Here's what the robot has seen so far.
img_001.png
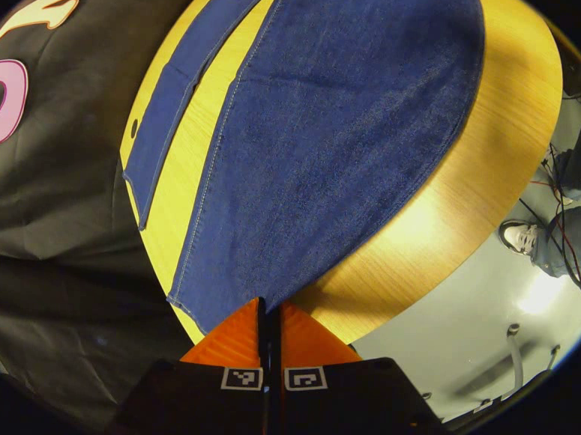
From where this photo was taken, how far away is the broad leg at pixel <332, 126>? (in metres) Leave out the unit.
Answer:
0.133
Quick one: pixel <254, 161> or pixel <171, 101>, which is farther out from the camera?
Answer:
pixel <171, 101>
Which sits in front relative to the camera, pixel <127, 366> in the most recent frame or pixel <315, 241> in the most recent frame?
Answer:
pixel <315, 241> in the most recent frame
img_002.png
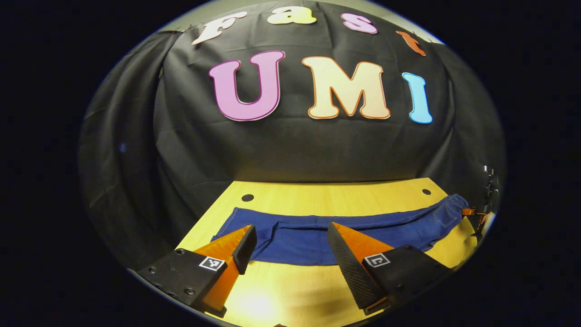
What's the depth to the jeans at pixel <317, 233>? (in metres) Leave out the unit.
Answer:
0.362
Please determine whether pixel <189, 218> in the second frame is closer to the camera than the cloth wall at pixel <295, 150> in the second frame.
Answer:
no
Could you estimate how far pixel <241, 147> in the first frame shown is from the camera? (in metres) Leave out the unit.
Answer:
0.189
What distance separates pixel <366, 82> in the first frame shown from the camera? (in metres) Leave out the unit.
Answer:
0.116
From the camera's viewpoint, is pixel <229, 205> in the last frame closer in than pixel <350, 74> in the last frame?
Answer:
no
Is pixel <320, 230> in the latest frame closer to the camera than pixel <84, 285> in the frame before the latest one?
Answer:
yes
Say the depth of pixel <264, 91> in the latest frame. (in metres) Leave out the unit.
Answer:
0.449
